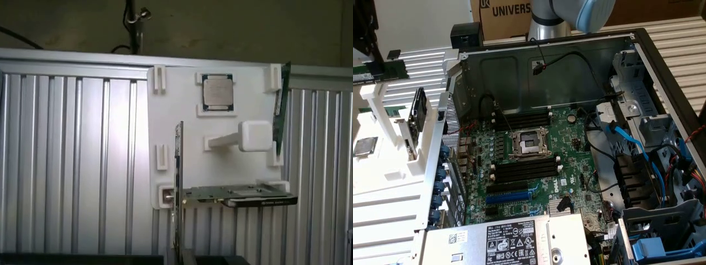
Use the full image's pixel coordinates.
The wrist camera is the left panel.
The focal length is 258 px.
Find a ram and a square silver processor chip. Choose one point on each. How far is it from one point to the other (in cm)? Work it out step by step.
Ram: at (282, 112), depth ~ 35.8 cm
Square silver processor chip: at (217, 91), depth ~ 36.3 cm
Gap in the image plane ~ 9.5 cm
Depth gap = 36.3 - 35.8 = 0.5 cm
Straight-line distance = sqrt(gap in the image plane**2 + depth gap**2) = sqrt(9.5**2 + 0.5**2) = 9.5 cm
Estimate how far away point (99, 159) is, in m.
0.377
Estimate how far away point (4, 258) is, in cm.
35.5
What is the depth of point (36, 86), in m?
0.371
